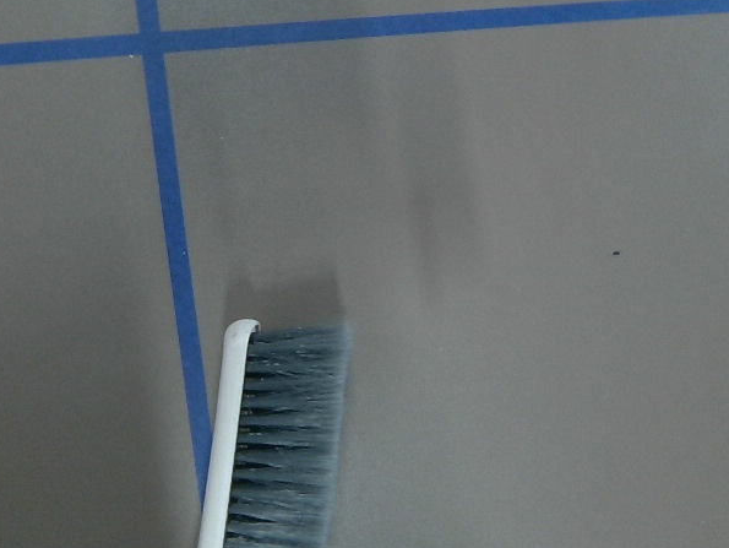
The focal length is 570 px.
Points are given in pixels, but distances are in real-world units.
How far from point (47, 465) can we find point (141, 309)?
8.7 centimetres

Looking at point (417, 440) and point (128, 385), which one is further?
point (417, 440)

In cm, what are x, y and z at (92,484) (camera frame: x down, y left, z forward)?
(10.3, 13.2, 27.6)

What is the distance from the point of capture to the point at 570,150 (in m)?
0.304

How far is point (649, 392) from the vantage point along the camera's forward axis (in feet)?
1.036

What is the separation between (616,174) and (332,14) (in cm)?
17.3

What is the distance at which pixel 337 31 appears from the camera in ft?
0.931

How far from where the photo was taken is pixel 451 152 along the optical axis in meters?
0.295

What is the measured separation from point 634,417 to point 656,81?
0.606 feet

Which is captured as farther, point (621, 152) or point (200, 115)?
point (621, 152)

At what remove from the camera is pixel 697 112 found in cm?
31.3

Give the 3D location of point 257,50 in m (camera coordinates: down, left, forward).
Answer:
(-0.111, 0.053, 0.279)

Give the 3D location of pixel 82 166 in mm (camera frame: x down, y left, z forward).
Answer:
(-52, 135, 269)

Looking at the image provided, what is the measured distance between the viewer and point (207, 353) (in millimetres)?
281

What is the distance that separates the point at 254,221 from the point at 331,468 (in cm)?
12.7

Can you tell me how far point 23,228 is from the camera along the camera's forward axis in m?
0.266

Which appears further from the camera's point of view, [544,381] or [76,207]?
[544,381]

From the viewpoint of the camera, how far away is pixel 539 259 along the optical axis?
304 millimetres

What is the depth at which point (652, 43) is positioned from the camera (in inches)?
12.13

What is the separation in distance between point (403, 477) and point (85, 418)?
0.162 metres

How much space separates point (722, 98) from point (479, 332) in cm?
19.0
